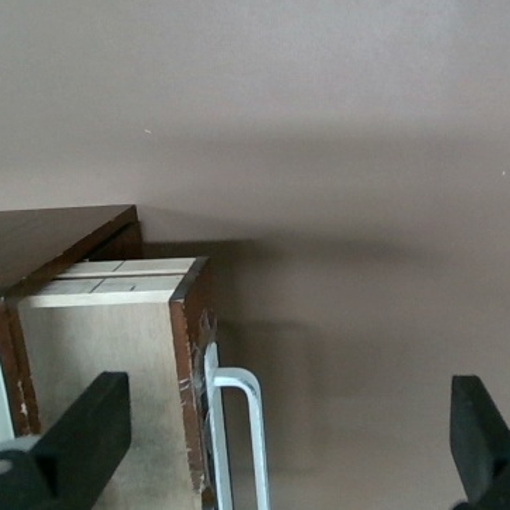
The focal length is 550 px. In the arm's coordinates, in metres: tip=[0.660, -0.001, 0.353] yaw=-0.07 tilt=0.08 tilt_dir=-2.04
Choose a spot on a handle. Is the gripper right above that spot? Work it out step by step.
Handle: at (240, 378)
Going straight down, the gripper lands at: (322, 148)
Gap right in the picture ≈ -0.056 m
Gap up in the picture ≈ -0.136 m
Picture right, in the arm's axes = (cos(yaw), sin(yaw)) = (cos(-0.07), sin(-0.07)) = (0.998, -0.070)
Picture up, in the arm's axes = (-sin(yaw), cos(yaw)) = (0.070, 0.998)
Move = gap right × picture right + gap up × picture up = -0.056 × (0.998, -0.070) + (-0.136) × (0.070, 0.998) = (-0.065, -0.132) m
Goal = tip + move = (0.660, -0.001) + (-0.065, -0.132) = (0.595, -0.133) m
Length of the move = √((-0.065)² + (-0.132)²) = 0.147 m
Lined up (within 0.02 m)? 0.147 ≥ 0.02, so no
